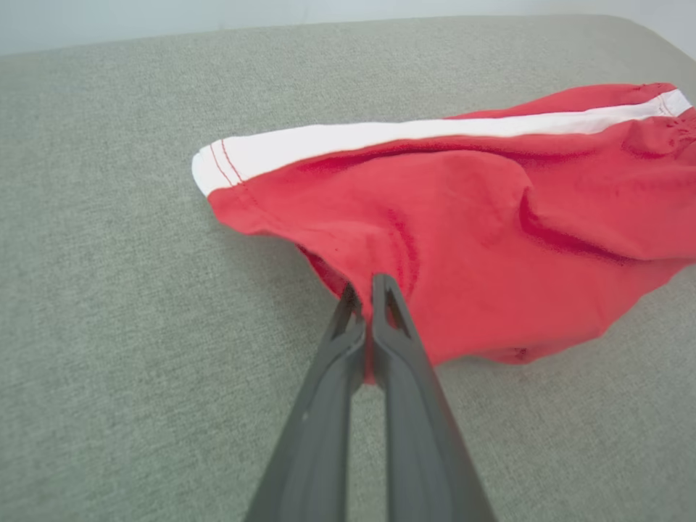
**Would you say the spot at x=515, y=473 or the spot at x=646, y=85 is farther from the camera? Return JSON.**
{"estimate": "spot at x=646, y=85"}

**Find the difference in distance from the camera, the spot at x=591, y=218 versus the spot at x=217, y=441. Use centimeters. Return JSON.**
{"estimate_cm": 5.9}

**what's the real distance the spot at x=641, y=143 to the spot at x=217, y=441
Use centimeters. Return JSON.**
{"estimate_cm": 30.2}

**Depth-wise, which is further back, the spot at x=118, y=347 or the spot at x=641, y=143? Return JSON.**
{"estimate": "spot at x=641, y=143"}

